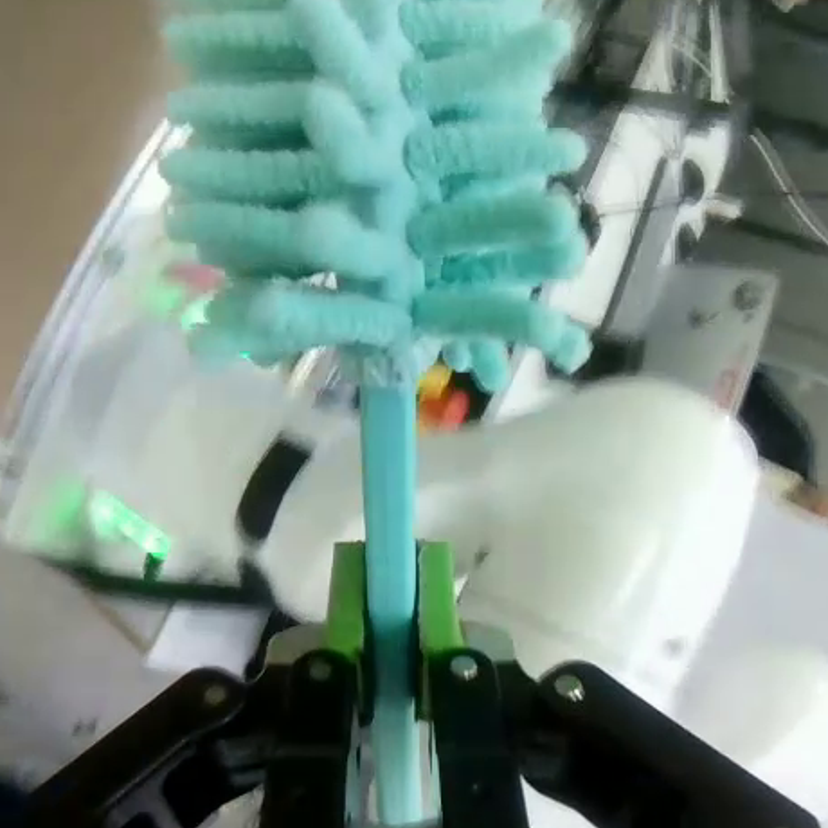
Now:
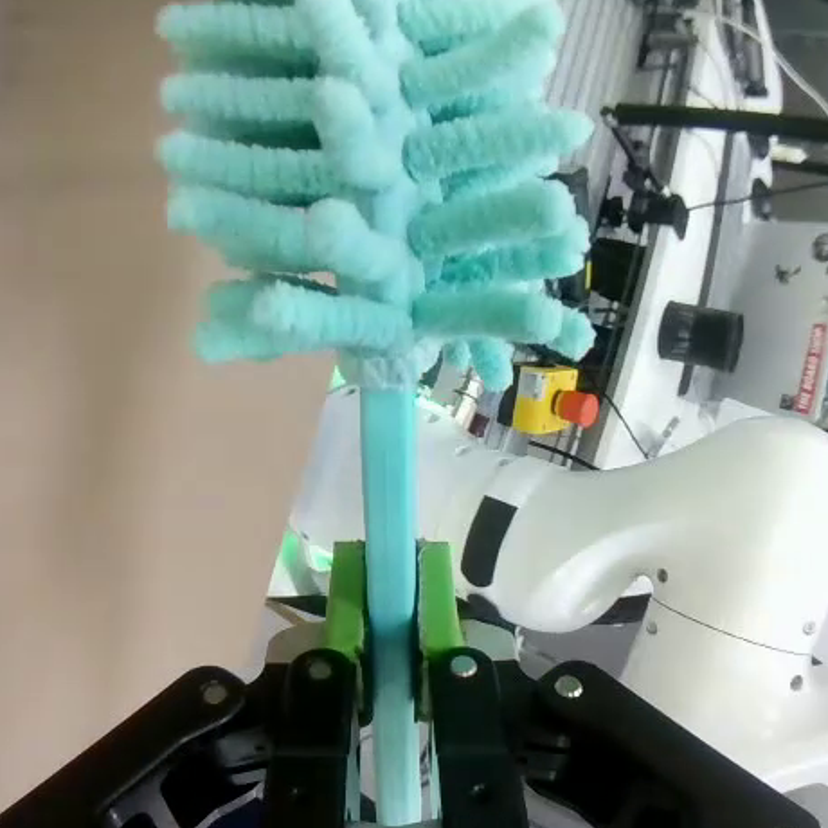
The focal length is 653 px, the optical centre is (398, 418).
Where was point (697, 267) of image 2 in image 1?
[605, 286]
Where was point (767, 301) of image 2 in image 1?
[677, 343]
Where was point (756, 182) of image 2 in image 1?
[684, 228]
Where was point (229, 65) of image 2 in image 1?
moved
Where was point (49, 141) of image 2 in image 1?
out of view
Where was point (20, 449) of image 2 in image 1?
out of view
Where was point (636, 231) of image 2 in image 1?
hidden
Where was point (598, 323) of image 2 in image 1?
hidden
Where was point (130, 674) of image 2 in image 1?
out of view
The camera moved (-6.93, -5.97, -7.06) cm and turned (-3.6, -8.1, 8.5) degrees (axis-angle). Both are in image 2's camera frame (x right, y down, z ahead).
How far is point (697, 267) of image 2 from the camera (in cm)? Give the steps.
In image 1: (605, 286)
Lens distortion: too large to triangulate
Estimated depth ≈ 87.9 cm
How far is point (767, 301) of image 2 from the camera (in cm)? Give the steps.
In image 1: (677, 343)
Lens distortion: too large to triangulate
Estimated depth ≈ 97.3 cm
